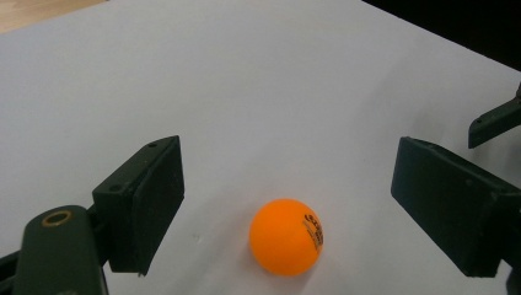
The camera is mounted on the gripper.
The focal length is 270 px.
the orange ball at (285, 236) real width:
3.8 cm
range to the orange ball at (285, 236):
13.2 cm
